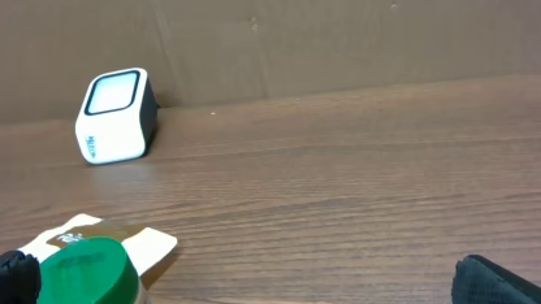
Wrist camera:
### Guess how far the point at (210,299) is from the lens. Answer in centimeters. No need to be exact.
around 34 cm

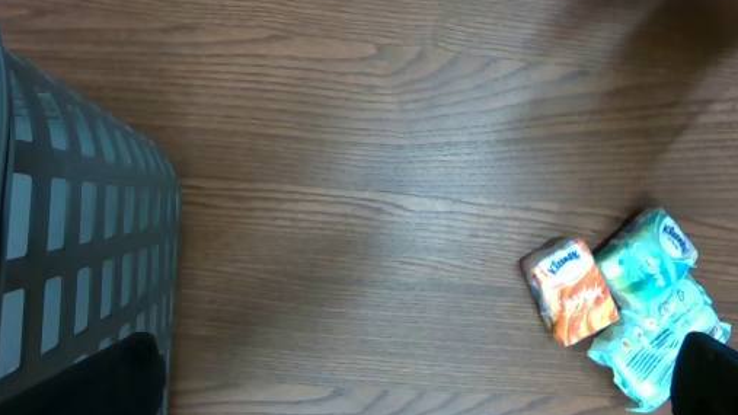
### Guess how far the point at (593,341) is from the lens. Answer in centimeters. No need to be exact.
around 40 cm

